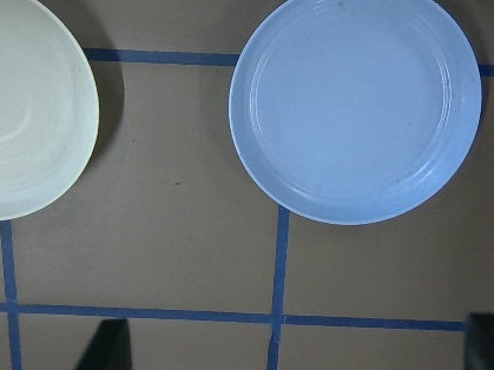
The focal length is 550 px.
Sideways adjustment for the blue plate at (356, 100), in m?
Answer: Right by 0.07 m.
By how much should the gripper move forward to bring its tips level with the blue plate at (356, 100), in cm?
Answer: 30 cm.
